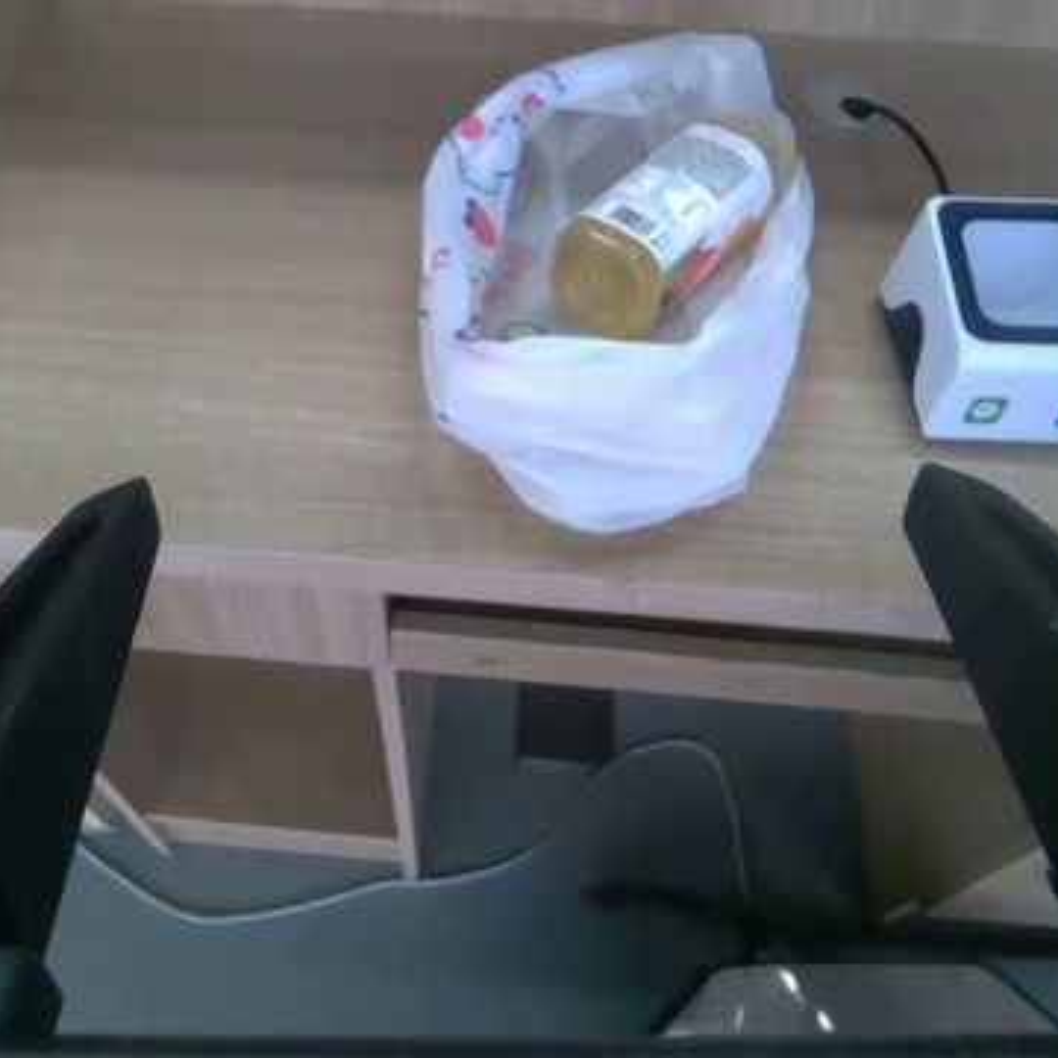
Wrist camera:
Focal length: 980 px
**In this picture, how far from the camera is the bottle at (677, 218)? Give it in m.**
It's 0.500 metres away.

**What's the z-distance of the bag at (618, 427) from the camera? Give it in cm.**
41.5 centimetres.

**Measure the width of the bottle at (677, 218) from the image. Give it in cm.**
6.7 centimetres or so.

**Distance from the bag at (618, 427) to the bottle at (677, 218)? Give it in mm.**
Roughly 153 millimetres in a straight line.

